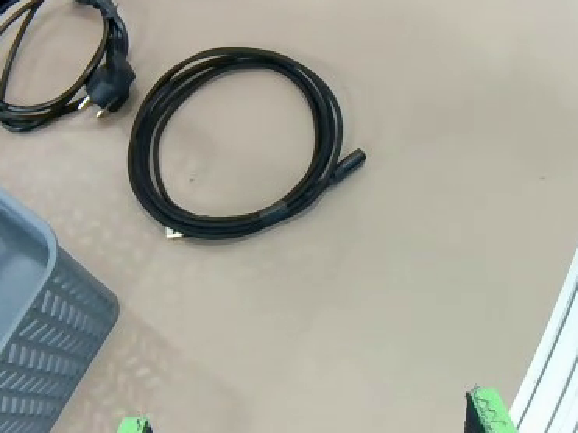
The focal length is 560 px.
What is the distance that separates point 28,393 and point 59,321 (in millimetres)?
55

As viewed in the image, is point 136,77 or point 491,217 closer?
point 491,217

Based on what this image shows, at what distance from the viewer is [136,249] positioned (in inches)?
16.61

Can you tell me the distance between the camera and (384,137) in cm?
44.4

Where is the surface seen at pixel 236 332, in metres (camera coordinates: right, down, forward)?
(-0.038, 0.082, 0.394)

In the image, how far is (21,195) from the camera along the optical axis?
1.471 feet

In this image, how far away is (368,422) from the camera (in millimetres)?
366

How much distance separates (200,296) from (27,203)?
0.178m

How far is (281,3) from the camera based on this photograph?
1.648ft

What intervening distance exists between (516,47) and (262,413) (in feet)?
1.257

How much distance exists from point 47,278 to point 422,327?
253 millimetres

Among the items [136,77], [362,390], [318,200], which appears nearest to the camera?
[362,390]

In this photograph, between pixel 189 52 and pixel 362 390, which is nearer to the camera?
pixel 362 390

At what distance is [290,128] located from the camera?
1.481ft

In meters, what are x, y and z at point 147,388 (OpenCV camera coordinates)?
(-0.103, 0.122, 0.383)

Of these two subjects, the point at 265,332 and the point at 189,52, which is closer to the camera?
the point at 265,332

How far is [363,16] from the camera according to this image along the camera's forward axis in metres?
0.491

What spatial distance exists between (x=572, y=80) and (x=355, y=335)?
305mm

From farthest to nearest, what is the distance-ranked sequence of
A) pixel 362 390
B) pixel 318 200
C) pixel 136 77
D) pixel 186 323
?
pixel 136 77, pixel 318 200, pixel 186 323, pixel 362 390

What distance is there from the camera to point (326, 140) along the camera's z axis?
1.416 ft

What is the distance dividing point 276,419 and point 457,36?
36.1 cm

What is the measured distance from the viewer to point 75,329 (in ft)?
1.144

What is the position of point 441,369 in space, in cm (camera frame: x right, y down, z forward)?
(10.7, 10.7, 37.5)
